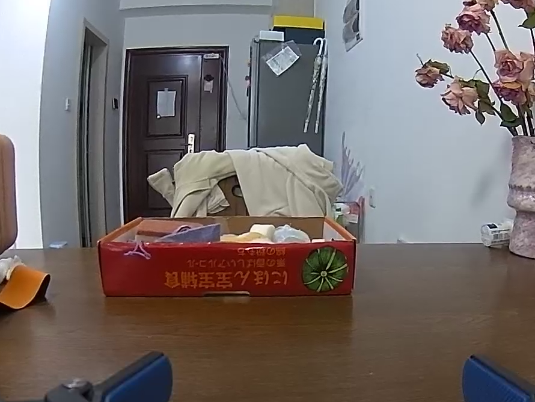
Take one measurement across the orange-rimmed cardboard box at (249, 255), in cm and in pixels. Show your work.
Real span ≈ 31.9 cm
Endpoints: (98, 257), (355, 255)
Apparent span = sqrt((355 - 98)^2 + (257 - 255)^2) = 257 px
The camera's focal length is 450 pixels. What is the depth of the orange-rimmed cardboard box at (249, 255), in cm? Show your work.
Distance from the camera = focal length * real span / apparent span = 450 * 31.9 / 257 = 55.9 cm
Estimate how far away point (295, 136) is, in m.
3.199
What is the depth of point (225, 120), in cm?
462.8
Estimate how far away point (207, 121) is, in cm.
459.9
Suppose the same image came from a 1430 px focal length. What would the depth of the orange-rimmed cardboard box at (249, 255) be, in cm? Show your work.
Distance from the camera = focal length * real span / apparent span = 1430 * 31.9 / 257 = 177.5 cm
